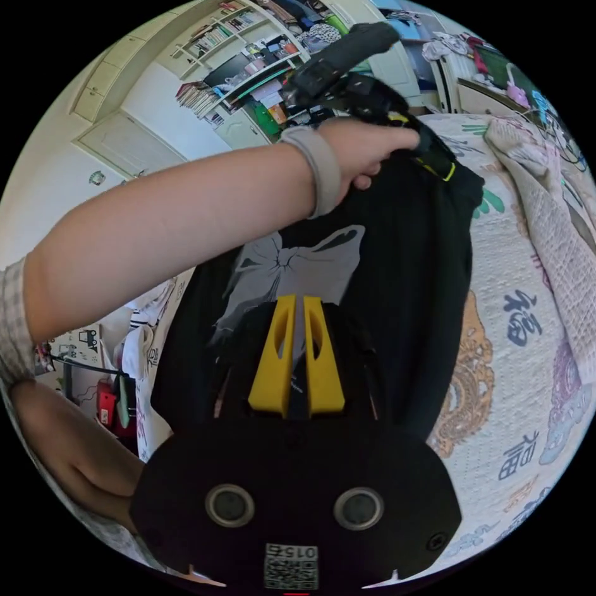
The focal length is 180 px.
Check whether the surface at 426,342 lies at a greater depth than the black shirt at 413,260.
No.
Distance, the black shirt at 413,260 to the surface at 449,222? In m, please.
Approximately 0.078 metres.
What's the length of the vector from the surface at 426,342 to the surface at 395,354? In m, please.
Approximately 0.032 metres.
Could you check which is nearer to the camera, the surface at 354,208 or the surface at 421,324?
The surface at 421,324.
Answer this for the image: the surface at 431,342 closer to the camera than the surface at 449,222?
Yes.
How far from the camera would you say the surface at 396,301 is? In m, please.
Approximately 0.168 metres.
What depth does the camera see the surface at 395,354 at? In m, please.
Approximately 0.151 metres.
